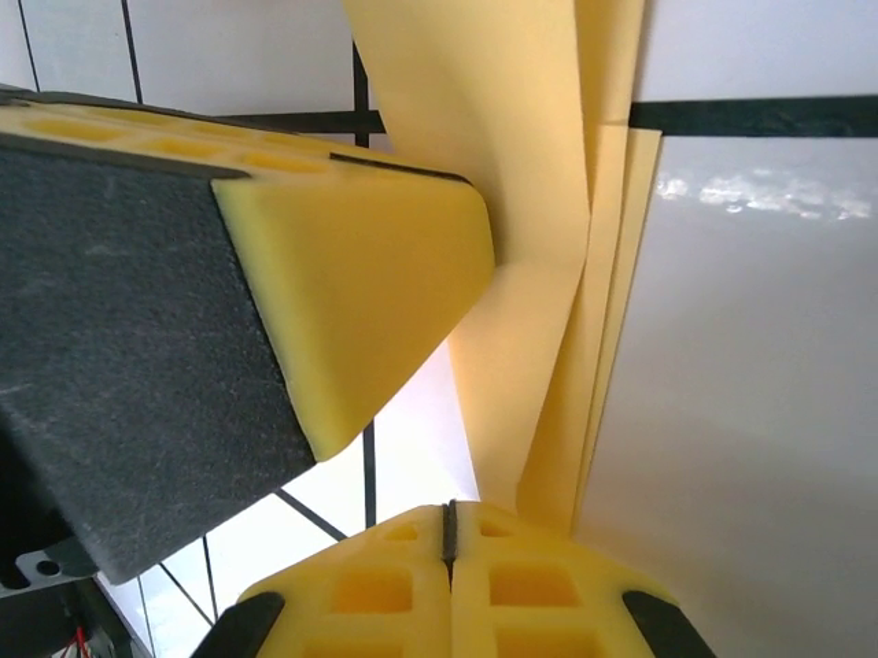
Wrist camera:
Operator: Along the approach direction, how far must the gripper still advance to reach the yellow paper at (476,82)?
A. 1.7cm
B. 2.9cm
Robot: A. 1.7cm
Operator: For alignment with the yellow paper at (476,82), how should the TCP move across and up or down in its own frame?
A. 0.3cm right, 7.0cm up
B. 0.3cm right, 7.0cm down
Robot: A. 0.3cm right, 7.0cm up
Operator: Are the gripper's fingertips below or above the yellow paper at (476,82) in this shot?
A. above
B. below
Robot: B. below
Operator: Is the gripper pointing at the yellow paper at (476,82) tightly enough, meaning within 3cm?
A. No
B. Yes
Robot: A. No
